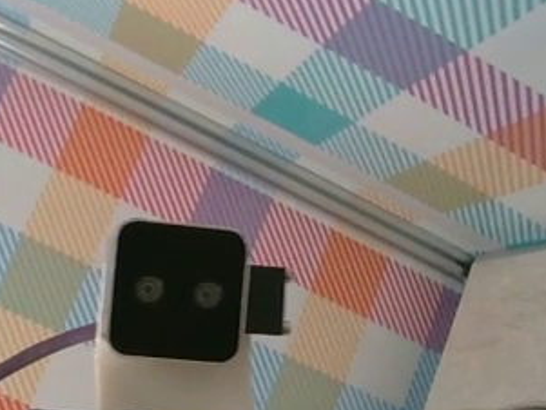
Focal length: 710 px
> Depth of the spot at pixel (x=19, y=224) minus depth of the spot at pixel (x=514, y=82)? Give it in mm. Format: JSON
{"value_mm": 159}
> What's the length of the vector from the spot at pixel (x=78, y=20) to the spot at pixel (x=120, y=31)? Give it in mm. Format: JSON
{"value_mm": 48}
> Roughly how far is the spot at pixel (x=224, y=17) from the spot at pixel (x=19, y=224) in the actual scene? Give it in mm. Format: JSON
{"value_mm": 328}
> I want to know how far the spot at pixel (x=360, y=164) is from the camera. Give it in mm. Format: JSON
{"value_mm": 844}
